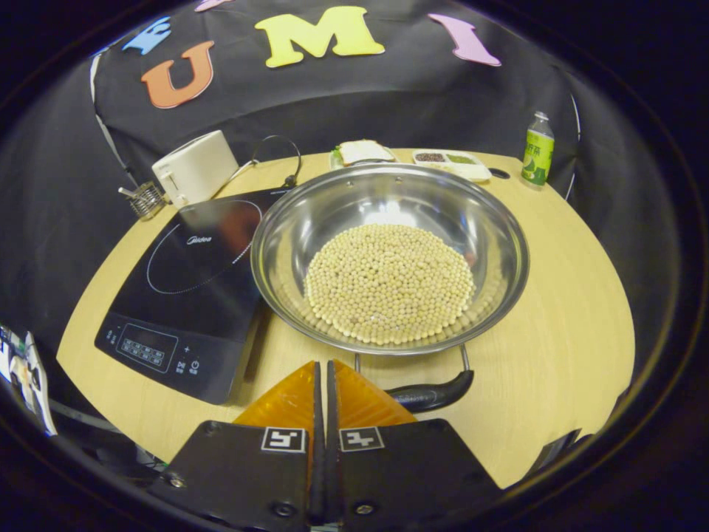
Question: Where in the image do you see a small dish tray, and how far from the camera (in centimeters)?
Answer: x=450, y=162, 45.1 centimetres

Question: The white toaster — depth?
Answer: 39.0 centimetres.

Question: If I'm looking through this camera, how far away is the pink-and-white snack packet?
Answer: Not in the image.

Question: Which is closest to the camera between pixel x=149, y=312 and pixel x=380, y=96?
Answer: Pixel x=149, y=312.

